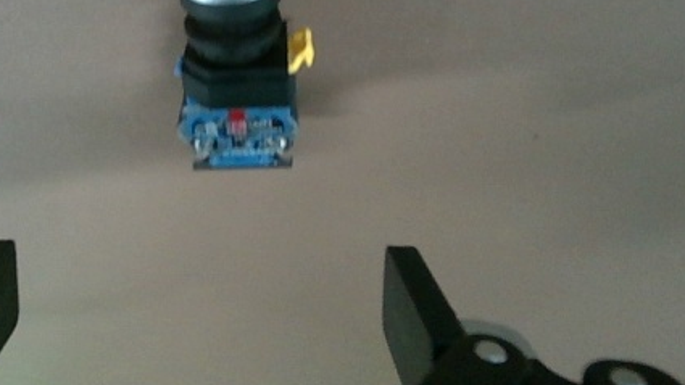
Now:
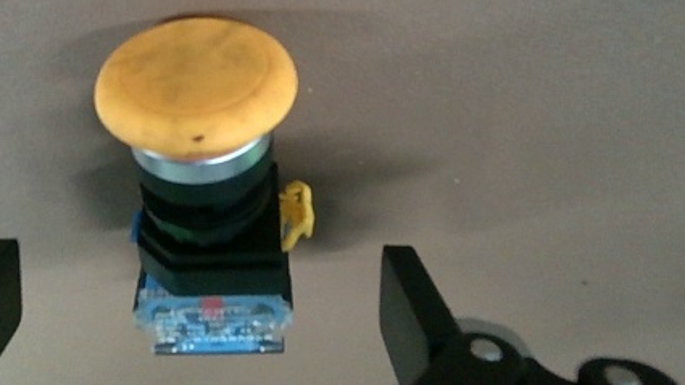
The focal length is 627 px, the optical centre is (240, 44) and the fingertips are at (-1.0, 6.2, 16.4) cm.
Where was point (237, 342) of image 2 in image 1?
[256, 156]
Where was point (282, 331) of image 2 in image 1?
[291, 148]
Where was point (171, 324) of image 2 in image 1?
[206, 138]
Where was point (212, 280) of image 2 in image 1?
[237, 92]
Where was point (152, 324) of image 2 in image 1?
[192, 138]
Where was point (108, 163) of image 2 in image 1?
[158, 23]
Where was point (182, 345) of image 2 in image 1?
[214, 160]
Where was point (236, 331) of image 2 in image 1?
[255, 144]
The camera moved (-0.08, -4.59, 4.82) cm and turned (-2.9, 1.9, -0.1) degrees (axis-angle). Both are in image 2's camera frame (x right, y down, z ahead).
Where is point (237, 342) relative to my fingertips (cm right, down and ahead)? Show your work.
In image 1: (256, 156)
Lens distortion: small
Corrected for the turn = (256, 156) rotated by (2.9, -1.9, 0.1) degrees = (235, 123)
Parallax in y = 123 - 342 = -219 px
Pixels from centre = 123 - 44 = 79 px
Depth = (focal length · move down - pixels from centre · move ahead) / parallax = (627 · (-4.59) - 79 · 4.82) / (-219) = (-2877.93 - 380.78) / (-219) = -3258.71 / (-219) = 14.9 cm
Right of the camera = (x - centre x) · depth / focal length = (237 - 240) · 14.9 / 627 = -0.1 cm
Down from the camera = (y - centre y) · depth / focal length = (342 - 44) · 14.9 / 627 = 7.1 cm
From the fingertips = (right, down, depth) - fingertips = (-0.1, 7.1, 14.9) - (-1.0, 6.2, 16.4) = (0.9, 0.9, -1.5) cm
Would closing now pinch that exact spot? yes
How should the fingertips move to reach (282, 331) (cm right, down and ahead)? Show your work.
In image 1: (291, 148)
Lens distortion: small
Corrected for the turn = (291, 148) rotated by (2.9, -1.9, 0.1) degrees = (270, 116)
Parallax in y = 116 - 331 = -215 px
Pixels from centre = 116 - 44 = 72 px
Depth = (focal length · move down - pixels from centre · move ahead) / parallax = (627 · (-4.59) - 72 · 4.82) / (-215) = (-2877.93 - 347.04) / (-215) = -3224.97 / (-215) = 15.0 cm
Right of the camera = (x - centre x) · depth / focal length = (282 - 240) · 15.0 / 627 = 1.0 cm
Down from the camera = (y - centre y) · depth / focal length = (331 - 44) · 15.0 / 627 = 6.9 cm
From the fingertips = (right, down, depth) - fingertips = (1.0, 6.9, 15.0) - (-1.0, 6.2, 16.4) = (2.0, 0.7, -1.4) cm
Would closing now pinch that exact spot? maybe
